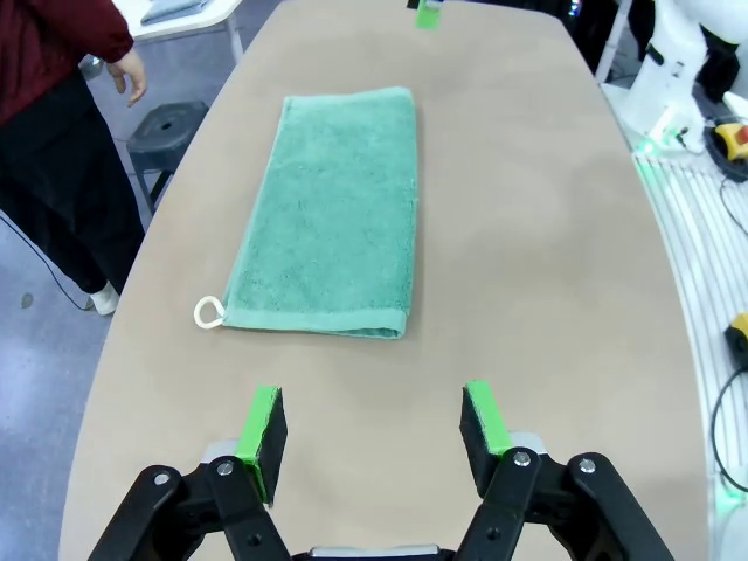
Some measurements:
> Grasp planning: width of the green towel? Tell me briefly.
6.8 in wide.
